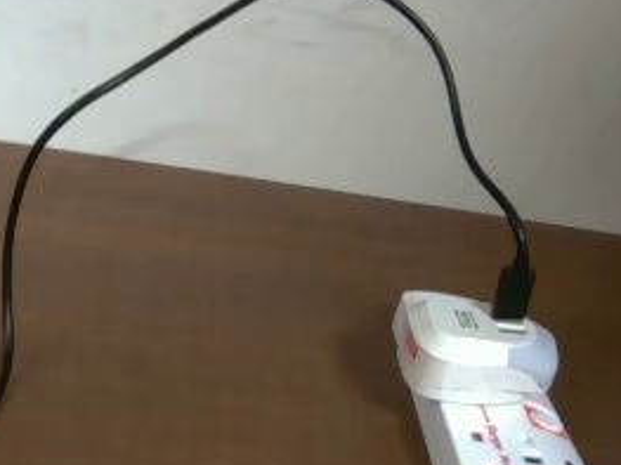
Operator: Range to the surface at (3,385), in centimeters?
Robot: approx. 34.5 cm
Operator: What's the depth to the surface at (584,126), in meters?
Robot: approx. 0.646 m
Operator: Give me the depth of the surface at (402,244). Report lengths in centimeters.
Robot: approx. 58.0 cm
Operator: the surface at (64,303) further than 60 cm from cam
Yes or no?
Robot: no
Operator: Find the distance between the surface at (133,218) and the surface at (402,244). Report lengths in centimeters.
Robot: approx. 19.8 cm
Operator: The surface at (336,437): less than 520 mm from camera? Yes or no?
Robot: yes
